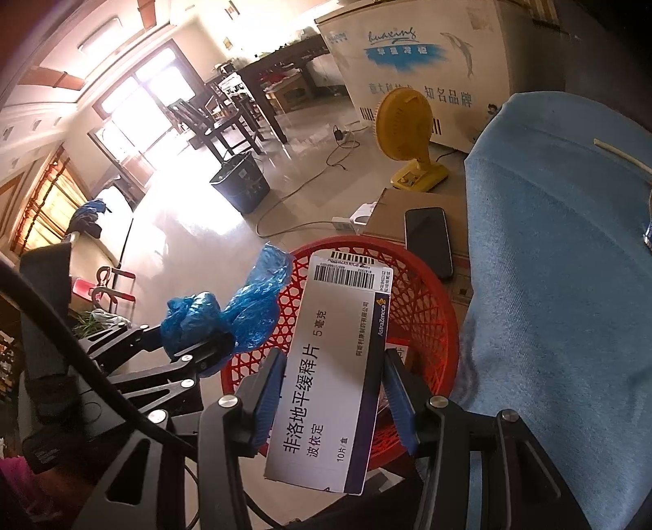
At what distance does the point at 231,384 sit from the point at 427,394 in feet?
0.74

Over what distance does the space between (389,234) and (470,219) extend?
0.741 feet

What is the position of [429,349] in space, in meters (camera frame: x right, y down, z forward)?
(0.104, 0.064, 0.243)

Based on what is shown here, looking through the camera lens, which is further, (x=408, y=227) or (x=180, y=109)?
(x=180, y=109)

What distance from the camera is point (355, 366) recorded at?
0.359 ft

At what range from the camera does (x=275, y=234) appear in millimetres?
1251

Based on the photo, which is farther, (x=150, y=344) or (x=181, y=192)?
(x=181, y=192)

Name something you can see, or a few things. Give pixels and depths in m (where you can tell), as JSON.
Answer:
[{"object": "blue plastic bag", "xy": [224, 314]}, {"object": "phone", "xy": [428, 240], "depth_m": 0.371}, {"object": "white medicine box", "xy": [338, 367], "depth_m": 0.109}, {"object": "red mesh basket", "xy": [424, 302]}]

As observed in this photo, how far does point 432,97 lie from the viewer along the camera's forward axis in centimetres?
83.6

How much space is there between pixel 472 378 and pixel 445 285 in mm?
193

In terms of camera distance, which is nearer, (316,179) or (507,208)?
(507,208)

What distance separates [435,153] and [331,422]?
1.36 meters

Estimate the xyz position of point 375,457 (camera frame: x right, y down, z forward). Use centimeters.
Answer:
(3.4, 12.7, 15.5)

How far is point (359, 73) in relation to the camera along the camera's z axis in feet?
3.37

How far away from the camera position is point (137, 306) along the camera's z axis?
1658mm

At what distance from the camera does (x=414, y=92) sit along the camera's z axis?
2.420 feet

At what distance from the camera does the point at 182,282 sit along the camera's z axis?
57.29 inches

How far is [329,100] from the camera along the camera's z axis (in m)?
2.21
